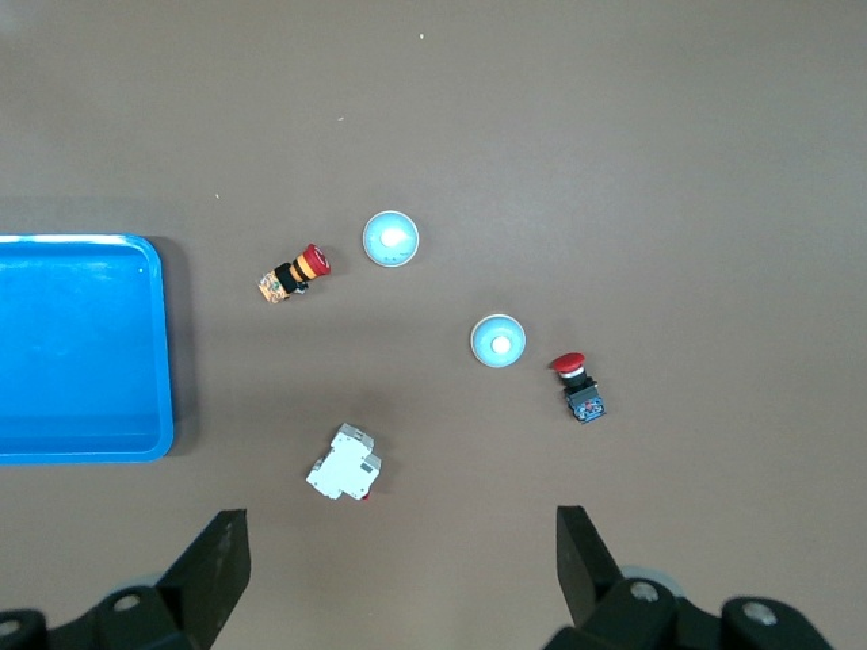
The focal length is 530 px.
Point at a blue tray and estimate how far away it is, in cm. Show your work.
Pixel: (86, 392)
Edge pixels: (86, 234), (86, 462)
Span in the image = 462 - 234 = 228 px
Physical span ≈ 26.3 cm
Distance from the camera = focal length · physical span / span in the image = 530 · 26.3 / 228 = 61.1 cm
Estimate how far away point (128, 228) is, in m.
0.603
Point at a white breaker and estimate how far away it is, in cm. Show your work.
Pixel: (347, 470)
Edge pixels: (329, 497), (369, 437)
Span in the image = √((369 - 329)² + (497 - 437)²) = 72 px
Physical span ≈ 8.2 cm
Distance from the camera = focal length · physical span / span in the image = 530 · 8.2 / 72 = 60.4 cm
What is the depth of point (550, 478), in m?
0.655
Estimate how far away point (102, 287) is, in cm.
61.0
